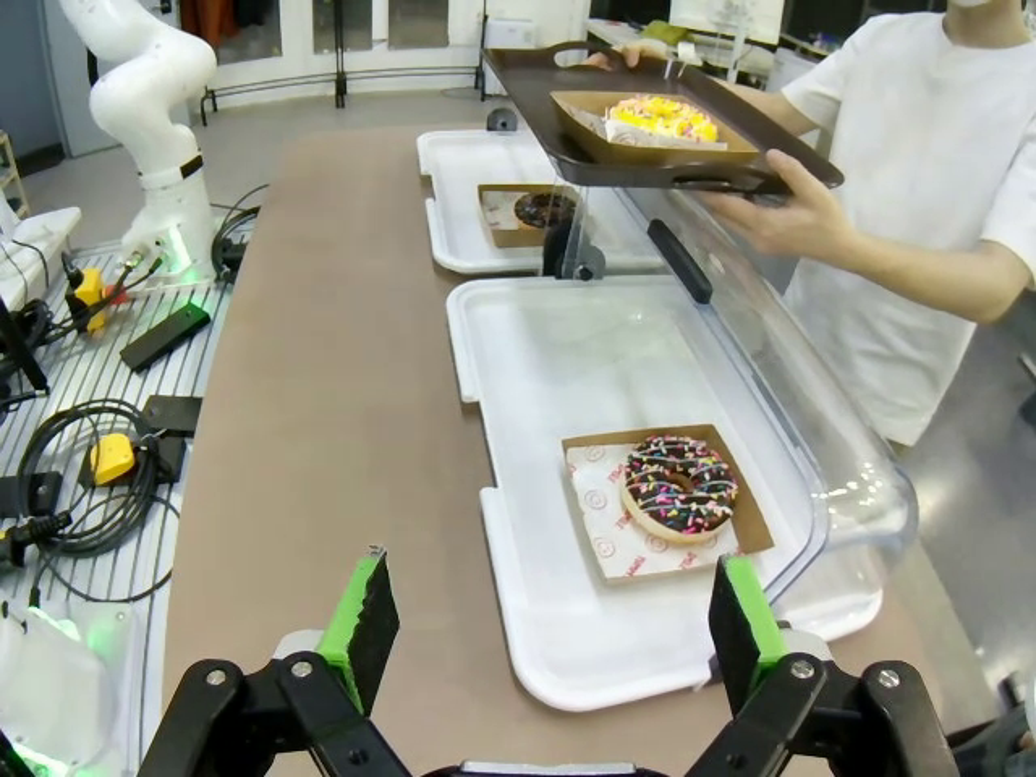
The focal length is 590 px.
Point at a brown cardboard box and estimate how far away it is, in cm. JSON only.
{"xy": [509, 235], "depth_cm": 71.8}
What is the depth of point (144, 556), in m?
0.546
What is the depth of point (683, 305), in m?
0.665
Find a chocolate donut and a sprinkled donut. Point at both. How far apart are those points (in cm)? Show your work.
Chocolate donut: at (538, 209), depth ≈ 76.5 cm
Sprinkled donut: at (682, 489), depth ≈ 43.7 cm
Gap across the image ≈ 34.1 cm
Depth gap = 76.5 - 43.7 = 32.8 cm
Straight-line distance = sqrt(gap across the image^2 + depth gap^2) = sqrt(34.1^2 + 32.8^2) = 47.3 cm
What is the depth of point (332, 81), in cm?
389.8
